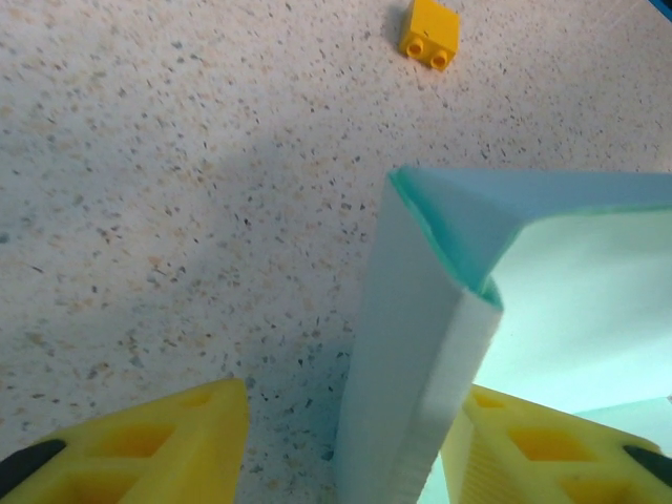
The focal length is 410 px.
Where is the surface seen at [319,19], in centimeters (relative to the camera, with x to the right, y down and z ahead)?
(-0.9, -12.9, 22.7)

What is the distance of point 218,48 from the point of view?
0.627ft

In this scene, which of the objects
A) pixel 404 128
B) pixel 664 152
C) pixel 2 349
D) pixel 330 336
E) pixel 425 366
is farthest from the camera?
pixel 664 152

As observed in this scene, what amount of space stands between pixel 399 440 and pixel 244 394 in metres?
0.038

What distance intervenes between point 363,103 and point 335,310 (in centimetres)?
11.4

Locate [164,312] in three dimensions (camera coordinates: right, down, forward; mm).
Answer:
(-57, 20, 135)

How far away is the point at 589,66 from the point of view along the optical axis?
0.322 metres

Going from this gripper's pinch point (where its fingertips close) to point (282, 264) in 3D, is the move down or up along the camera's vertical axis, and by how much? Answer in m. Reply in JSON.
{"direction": "up", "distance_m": 0.029}

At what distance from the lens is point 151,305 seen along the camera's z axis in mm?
134

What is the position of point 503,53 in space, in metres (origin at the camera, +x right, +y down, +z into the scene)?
(0.117, -0.139, 0.283)

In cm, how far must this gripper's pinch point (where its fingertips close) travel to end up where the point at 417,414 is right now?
3.1

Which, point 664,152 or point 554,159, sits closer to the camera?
point 554,159

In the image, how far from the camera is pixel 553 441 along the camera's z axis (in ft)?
0.228

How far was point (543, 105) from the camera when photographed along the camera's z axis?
0.273m

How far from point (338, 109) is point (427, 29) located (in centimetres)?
8.2

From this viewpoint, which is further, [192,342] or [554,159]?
[554,159]

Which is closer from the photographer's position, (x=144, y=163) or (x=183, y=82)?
(x=144, y=163)

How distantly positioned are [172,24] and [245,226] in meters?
0.107

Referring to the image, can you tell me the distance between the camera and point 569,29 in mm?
337

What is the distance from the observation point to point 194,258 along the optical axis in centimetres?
14.6

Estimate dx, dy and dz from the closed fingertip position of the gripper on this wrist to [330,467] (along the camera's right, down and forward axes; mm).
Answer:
(-3, 37, 40)

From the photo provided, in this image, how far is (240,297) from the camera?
14.6cm

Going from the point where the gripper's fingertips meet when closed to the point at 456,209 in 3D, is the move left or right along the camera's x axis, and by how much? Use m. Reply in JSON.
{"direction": "right", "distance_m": 0.017}

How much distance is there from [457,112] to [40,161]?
203 mm

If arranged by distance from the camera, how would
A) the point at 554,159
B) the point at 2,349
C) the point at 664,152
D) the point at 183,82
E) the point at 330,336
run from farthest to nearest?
the point at 664,152, the point at 554,159, the point at 183,82, the point at 330,336, the point at 2,349

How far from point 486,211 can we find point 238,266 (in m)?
0.110

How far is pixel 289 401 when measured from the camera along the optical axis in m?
0.137
